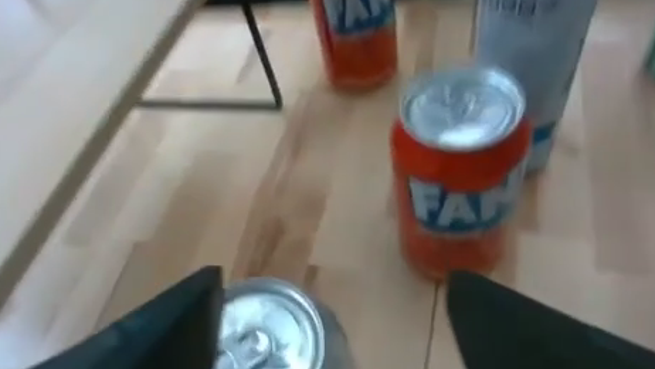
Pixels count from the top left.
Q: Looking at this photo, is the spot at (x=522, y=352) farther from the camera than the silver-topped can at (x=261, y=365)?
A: no
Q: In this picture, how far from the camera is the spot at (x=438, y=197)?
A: roughly 0.218 m
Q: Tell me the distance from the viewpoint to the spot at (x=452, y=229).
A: roughly 0.235 m
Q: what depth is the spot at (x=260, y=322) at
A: roughly 0.164 m
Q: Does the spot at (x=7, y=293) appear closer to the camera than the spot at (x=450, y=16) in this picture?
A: yes
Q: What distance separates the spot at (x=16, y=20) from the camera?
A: roughly 0.307 m
